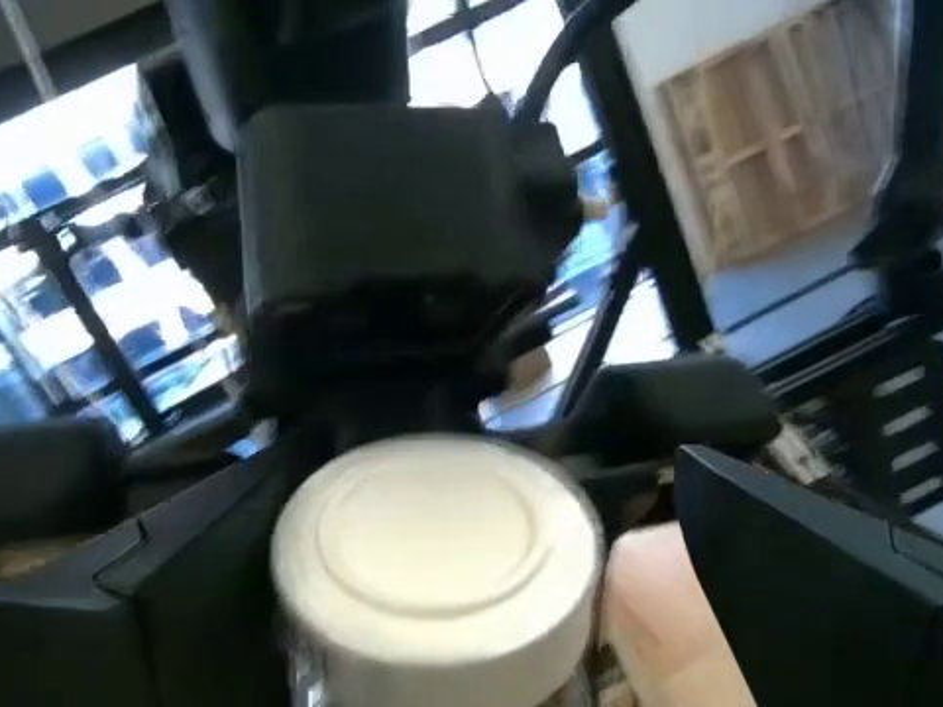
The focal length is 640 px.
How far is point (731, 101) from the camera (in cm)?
315.1
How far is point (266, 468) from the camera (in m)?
0.092
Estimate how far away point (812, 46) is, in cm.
307.6
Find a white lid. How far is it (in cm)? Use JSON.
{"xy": [437, 558], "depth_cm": 8.0}
